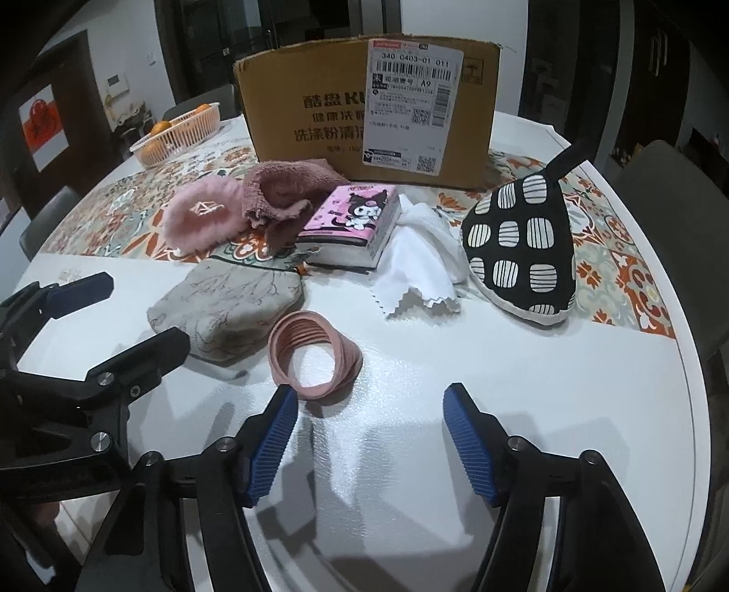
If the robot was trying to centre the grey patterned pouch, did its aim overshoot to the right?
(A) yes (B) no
A
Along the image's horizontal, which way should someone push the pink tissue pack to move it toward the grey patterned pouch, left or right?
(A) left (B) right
A
